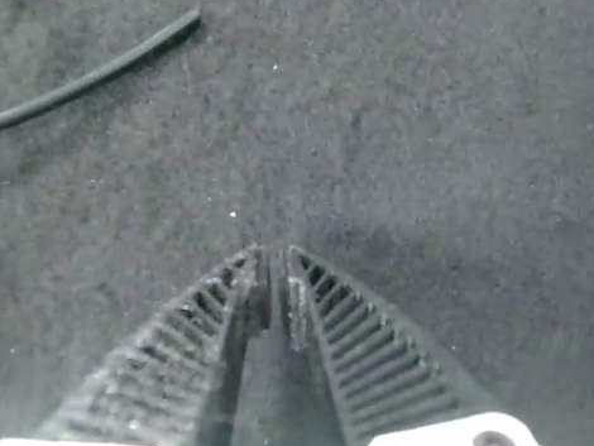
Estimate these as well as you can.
How far off is the point at x=550, y=219 from whoever took this picture?
Answer: 13.7 cm
the depth at the point at x=264, y=407?
Answer: 13.2 cm
Taking depth into account, what's the distance between the point at x=298, y=217 and the point at x=298, y=100?
Answer: 2.9 cm
So how far away from us is the point at x=298, y=100 in this picture?
Answer: 14.0 cm
The point at x=153, y=38 is less than 25 cm from camera, true? Yes or no?
Answer: yes
